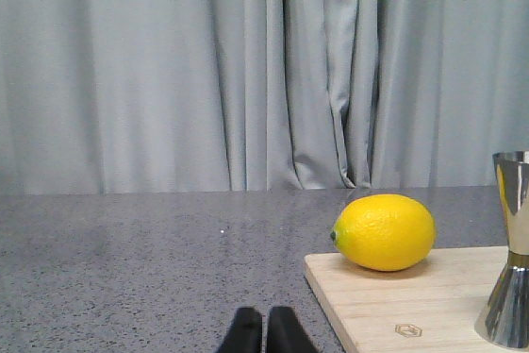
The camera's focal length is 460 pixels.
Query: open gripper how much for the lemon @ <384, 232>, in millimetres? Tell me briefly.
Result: To grasp the lemon @ <384, 232>, the gripper must open about 85 millimetres.
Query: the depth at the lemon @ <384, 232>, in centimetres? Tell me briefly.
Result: The lemon @ <384, 232> is at a depth of 36.5 centimetres.
